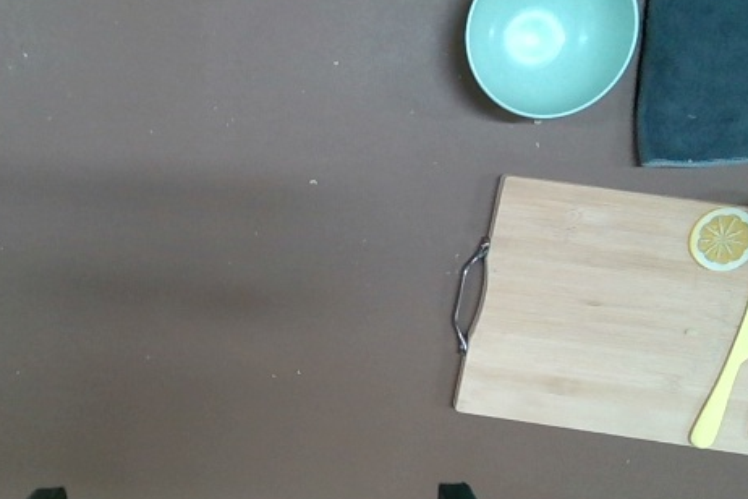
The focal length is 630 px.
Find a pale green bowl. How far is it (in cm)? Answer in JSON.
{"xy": [554, 17], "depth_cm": 52.3}
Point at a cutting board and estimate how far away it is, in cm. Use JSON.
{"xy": [604, 332], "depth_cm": 59.4}
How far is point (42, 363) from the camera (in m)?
0.662
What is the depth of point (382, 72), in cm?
56.0
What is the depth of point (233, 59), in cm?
56.8
